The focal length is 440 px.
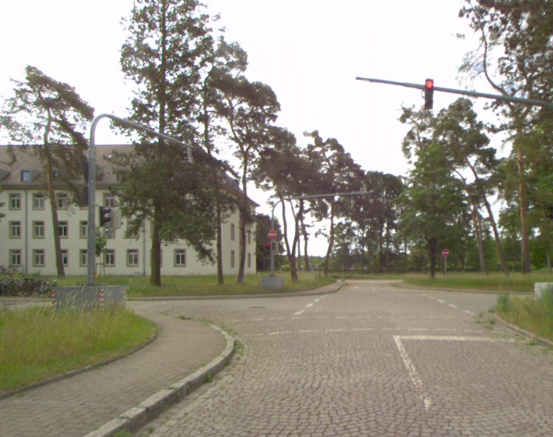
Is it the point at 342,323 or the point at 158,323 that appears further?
the point at 158,323

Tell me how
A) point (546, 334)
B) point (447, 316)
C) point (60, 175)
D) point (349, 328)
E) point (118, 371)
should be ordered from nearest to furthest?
point (118, 371) → point (546, 334) → point (349, 328) → point (447, 316) → point (60, 175)

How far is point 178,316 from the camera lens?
17.0 metres

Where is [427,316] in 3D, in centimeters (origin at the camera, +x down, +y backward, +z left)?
(334, -1416, -524)

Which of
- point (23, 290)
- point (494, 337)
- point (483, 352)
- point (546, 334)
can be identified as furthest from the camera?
point (23, 290)

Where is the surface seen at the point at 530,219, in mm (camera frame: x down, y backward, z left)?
(-35, -30047, -18966)

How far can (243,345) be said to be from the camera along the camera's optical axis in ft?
34.6

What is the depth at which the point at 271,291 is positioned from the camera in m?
29.2

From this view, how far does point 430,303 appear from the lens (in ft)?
65.0

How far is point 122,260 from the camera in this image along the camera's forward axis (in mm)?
58249

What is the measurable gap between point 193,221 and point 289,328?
16084mm

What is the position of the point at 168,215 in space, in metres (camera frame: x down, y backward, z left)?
(-0.01, -29.10, 6.30)

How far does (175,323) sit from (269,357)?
633 cm

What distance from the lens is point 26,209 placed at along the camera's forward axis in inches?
2414

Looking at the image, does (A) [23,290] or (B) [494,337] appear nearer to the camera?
(B) [494,337]

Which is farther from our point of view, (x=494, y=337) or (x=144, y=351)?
(x=494, y=337)

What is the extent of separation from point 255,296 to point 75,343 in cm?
1904

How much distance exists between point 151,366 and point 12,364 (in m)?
1.86

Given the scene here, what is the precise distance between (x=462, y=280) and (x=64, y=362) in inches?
1318

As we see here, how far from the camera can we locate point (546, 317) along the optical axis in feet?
30.1

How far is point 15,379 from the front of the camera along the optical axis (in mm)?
6351

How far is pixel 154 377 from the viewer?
6.82 metres

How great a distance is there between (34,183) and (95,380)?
200 feet
